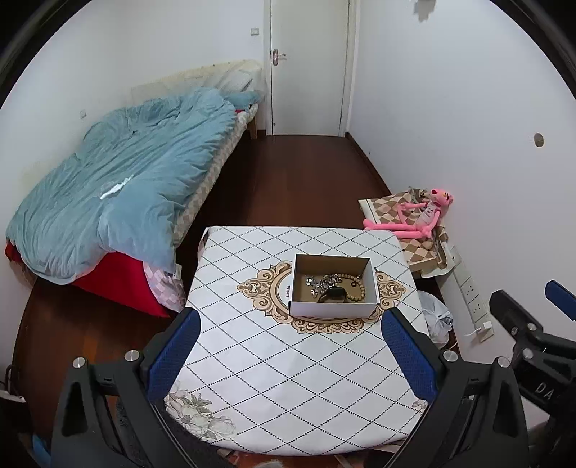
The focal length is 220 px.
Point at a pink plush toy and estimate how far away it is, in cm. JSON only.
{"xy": [435, 208], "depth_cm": 84.9}
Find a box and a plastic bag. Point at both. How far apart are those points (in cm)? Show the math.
Box: at (302, 304), depth ≈ 41.5 cm
Plastic bag: at (439, 317), depth ≈ 70.6 cm
Gap across the image ≈ 60.2 cm
Depth gap = 70.6 − 41.5 = 29.1 cm
Straight-line distance = √(gap across the image² + depth gap²) = √(60.2² + 29.1²) = 66.9 cm
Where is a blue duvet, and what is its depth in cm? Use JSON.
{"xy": [118, 195], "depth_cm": 48.8}
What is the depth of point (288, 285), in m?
0.518
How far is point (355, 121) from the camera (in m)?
2.018
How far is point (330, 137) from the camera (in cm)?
238.0
